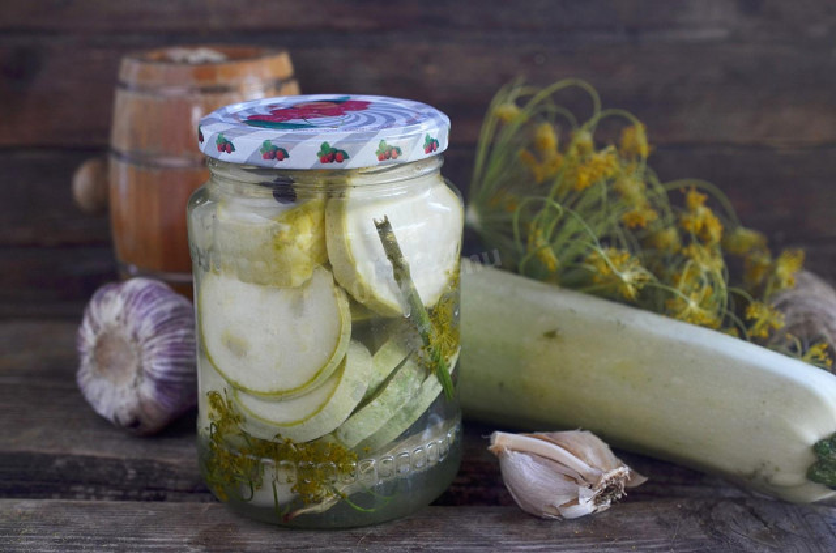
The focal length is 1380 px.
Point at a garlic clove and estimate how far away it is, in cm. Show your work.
Pixel: (562, 472)
Opposite edges: (489, 449), (645, 480)
Size in the image = √((645 - 489)² + (480 - 449)²) = 159 px
True size ≈ 5.4 cm
Distance from the camera = focal length × true size / size in the image = 1380 × 5.4 / 159 = 46.9 cm
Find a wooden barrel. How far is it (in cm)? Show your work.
Pixel: (171, 145)
Opposite edges: (122, 273), (216, 46)
Size in the image = √((216 - 122)² + (273 - 46)²) = 246 px
True size ≈ 10.1 cm
Distance from the camera = focal length × true size / size in the image = 1380 × 10.1 / 246 = 56.7 cm
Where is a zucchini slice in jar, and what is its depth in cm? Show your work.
Pixel: (273, 332)
Opposite edges: (199, 324), (349, 339)
Size in the image = √((349 - 199)² + (339 - 324)²) = 151 px
True size ≈ 4.8 cm
Distance from the camera = focal length × true size / size in the image = 1380 × 4.8 / 151 = 43.9 cm
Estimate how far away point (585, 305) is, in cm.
52.4
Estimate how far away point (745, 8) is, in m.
0.653
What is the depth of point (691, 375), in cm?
49.6
